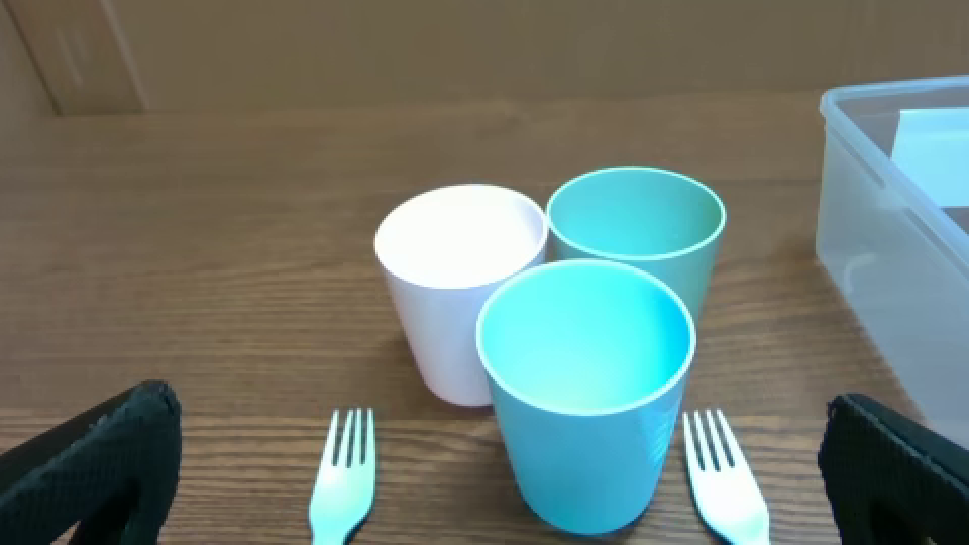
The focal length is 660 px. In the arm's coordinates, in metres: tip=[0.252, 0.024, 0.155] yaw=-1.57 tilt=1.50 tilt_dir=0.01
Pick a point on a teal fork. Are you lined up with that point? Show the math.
Teal fork: at (346, 475)
Spot straight below the gripper: below the picture
Offset right in the picture ≈ -0.078 m
Offset up in the picture ≈ 0.110 m
Picture right, in the arm's axes = (cos(yaw), sin(yaw)) = (cos(-1.57), sin(-1.57)) = (0.001, -1.000)
Picture up, in the arm's axes = (-sin(yaw), cos(yaw)) = (1.000, 0.001)
Move = offset right × picture right + offset up × picture up = -0.078 × (0.001, -1.000) + 0.110 × (1.000, 0.001) = (0.110, 0.078) m
Target = tip + move = (0.252, 0.024) + (0.110, 0.078) = (0.362, 0.102) m
Distance to move = √(0.110² + 0.078²) = 0.135 m
Lined up (within 0.02 m)? 0.135 ≥ 0.02, so no
